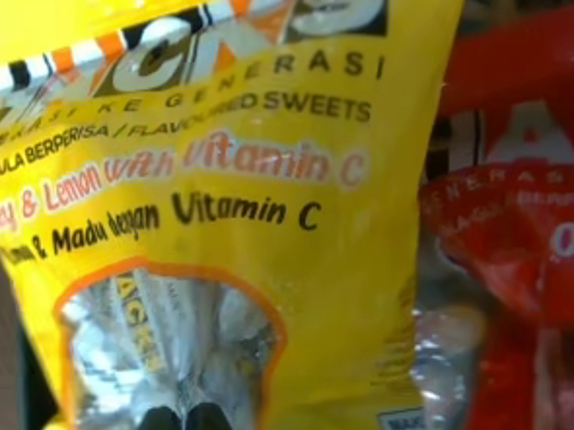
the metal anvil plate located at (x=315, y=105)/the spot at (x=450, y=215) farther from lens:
Not in frame.
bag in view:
Yes.
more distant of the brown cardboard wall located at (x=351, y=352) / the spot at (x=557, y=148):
Not in the image.
